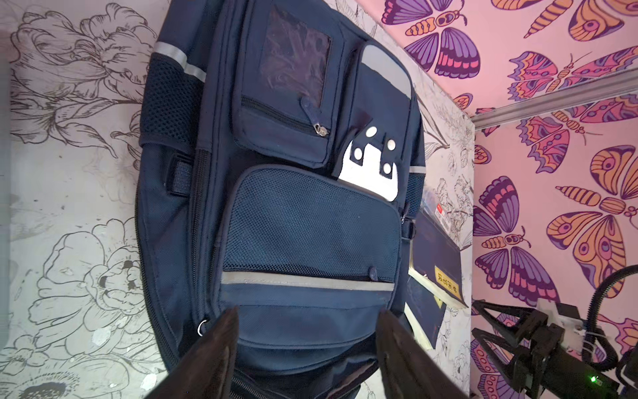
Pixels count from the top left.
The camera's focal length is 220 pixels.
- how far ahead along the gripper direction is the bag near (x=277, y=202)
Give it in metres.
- 0.125 metres.
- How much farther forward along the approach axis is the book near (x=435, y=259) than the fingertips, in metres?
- 0.282 metres.
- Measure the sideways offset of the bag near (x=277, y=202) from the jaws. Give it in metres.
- Left by 0.025 metres.
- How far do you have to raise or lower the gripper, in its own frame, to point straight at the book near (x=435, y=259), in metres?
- Down by 0.223 metres.
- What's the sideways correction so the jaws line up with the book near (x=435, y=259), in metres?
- Right by 0.264 metres.
